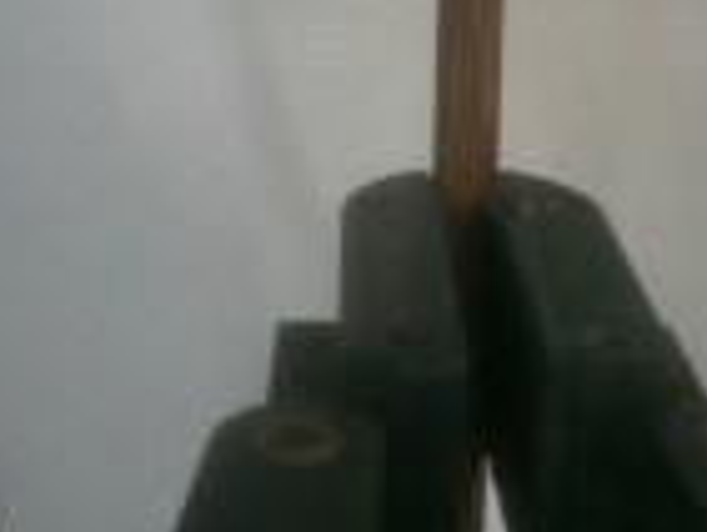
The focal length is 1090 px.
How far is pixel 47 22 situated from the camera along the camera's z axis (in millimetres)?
167

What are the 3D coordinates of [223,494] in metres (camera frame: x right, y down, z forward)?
(-0.007, 0.012, 0.061)

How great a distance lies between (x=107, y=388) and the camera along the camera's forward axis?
0.553 ft

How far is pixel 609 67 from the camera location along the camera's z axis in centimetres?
16.5

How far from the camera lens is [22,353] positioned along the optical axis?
0.554 ft

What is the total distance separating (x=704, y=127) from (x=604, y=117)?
0.015 m

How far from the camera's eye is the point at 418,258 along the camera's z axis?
0.082 m

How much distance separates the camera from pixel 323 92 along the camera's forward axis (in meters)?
0.166

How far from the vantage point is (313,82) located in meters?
0.166

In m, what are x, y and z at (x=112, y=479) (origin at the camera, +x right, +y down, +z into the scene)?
(-0.037, 0.032, 0.169)

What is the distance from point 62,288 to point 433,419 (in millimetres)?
110

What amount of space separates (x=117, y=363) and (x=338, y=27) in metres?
0.062

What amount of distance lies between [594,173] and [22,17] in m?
0.091

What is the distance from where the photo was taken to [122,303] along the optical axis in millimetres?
168

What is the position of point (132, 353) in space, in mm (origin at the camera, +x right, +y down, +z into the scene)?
(-34, 13, 168)

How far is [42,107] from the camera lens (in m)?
0.167

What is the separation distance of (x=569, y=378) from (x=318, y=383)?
0.055 ft

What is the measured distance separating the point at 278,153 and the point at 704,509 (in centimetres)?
11.5
